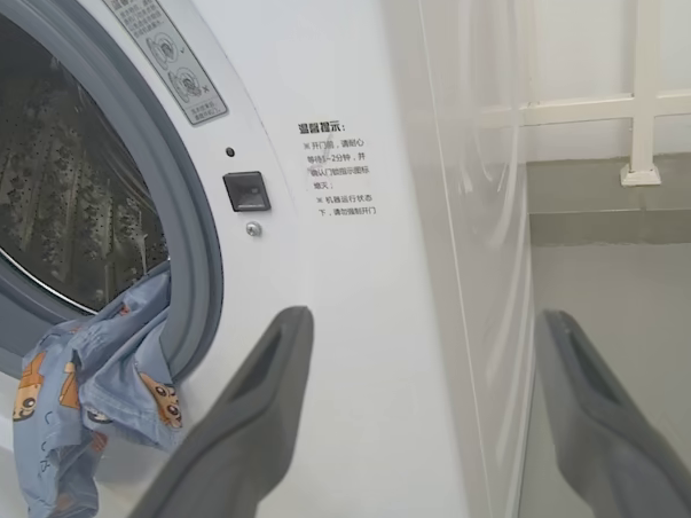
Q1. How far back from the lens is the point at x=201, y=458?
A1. 0.075 m.

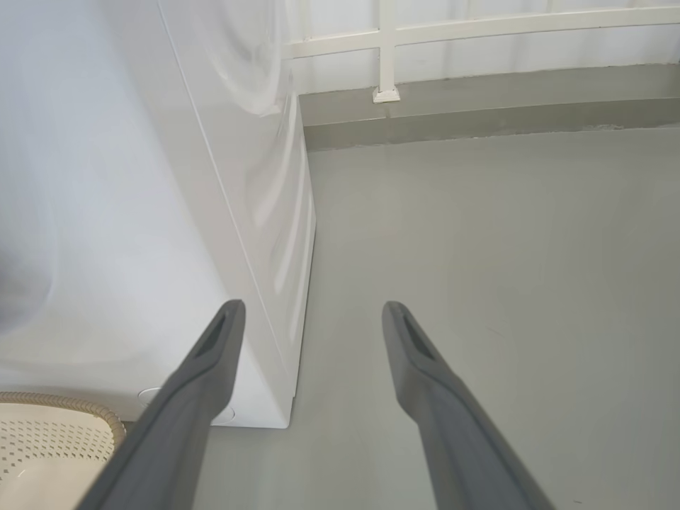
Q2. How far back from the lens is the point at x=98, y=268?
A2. 0.221 m.

